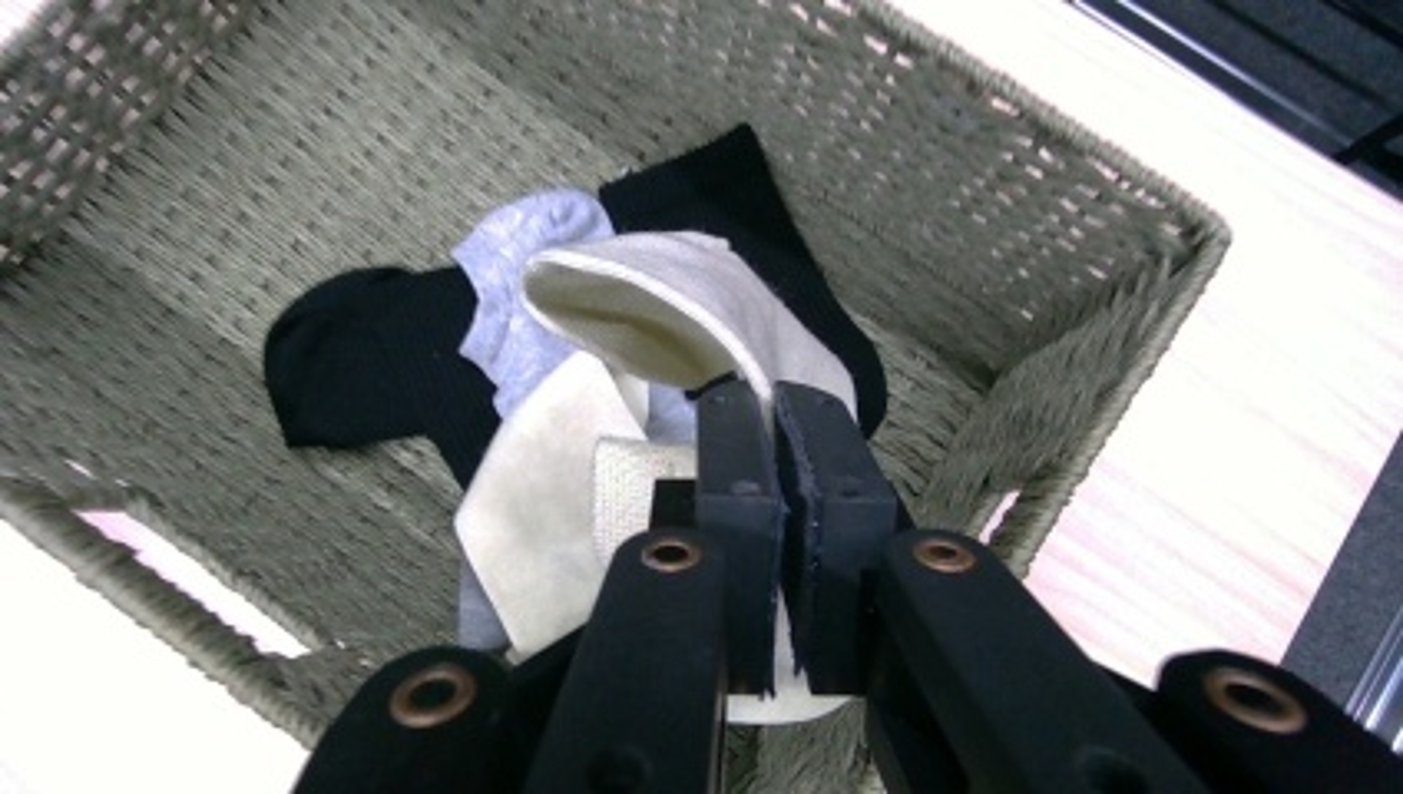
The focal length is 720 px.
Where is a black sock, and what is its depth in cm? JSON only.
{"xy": [368, 372], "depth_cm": 29.4}
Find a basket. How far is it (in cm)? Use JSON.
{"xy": [256, 147], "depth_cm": 31.9}
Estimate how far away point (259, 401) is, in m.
0.303
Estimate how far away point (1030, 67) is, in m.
0.337
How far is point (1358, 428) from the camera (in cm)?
31.8
